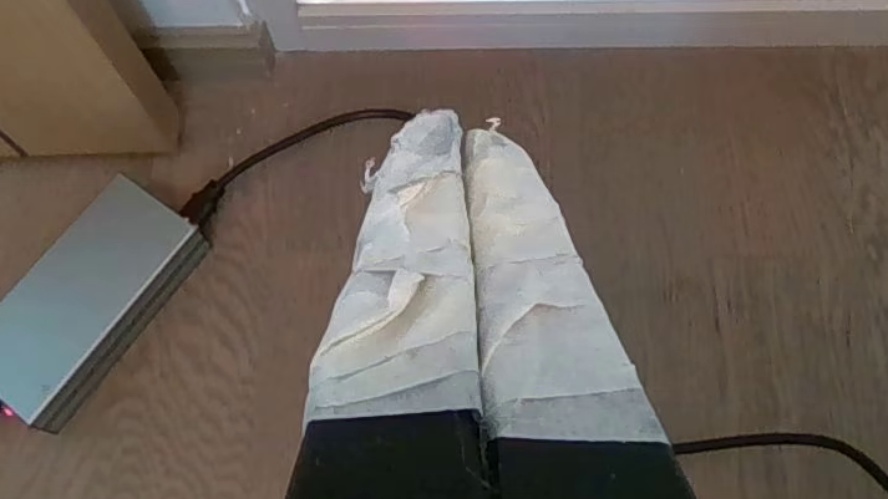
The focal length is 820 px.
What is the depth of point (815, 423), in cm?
66.5
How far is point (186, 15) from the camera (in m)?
0.774
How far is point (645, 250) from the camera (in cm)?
73.8
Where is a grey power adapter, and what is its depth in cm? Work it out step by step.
Position in the image: (52, 339)
Edge pixels: (39, 259), (129, 342)
Span in the image = sqrt((129 - 39)^2 + (342 - 259)^2) = 122 px
True span ≈ 10.8 cm
Depth = focal length * true span / span in the image = 820 * 10.8 / 122 = 72.6 cm
